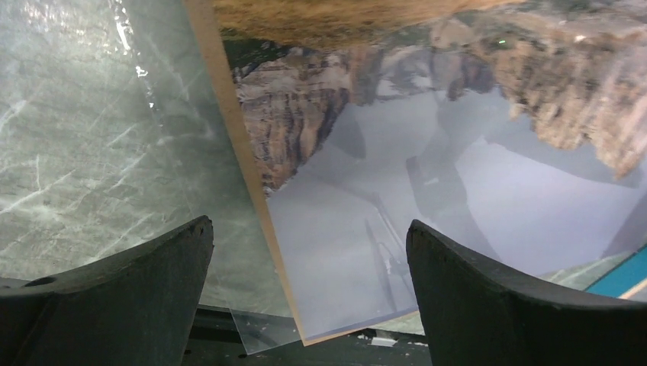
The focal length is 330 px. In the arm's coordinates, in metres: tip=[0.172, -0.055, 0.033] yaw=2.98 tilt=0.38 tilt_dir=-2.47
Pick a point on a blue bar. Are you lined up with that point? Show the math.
Blue bar: at (627, 274)
Going straight down, the gripper lands at: (297, 189)
Error right in the image ≈ 0.309 m
Error up in the image ≈ -0.144 m
Image right, in the arm's axes = (cos(yaw), sin(yaw)) = (cos(2.98), sin(2.98)) = (-0.987, 0.161)
Image up, in the arm's axes = (-sin(yaw), cos(yaw)) = (-0.161, -0.987)
Move = error right * image right + error up * image up = 0.309 * (-0.987, 0.161) + (-0.144) * (-0.161, -0.987) = (-0.282, 0.192) m
Goal = tip + move = (0.172, -0.055) + (-0.282, 0.192) = (-0.110, 0.137) m
Length of the move = sqrt((-0.282)^2 + 0.192^2) = 0.341 m
Lined up (within 0.02 m)? 0.341 >= 0.02, so no
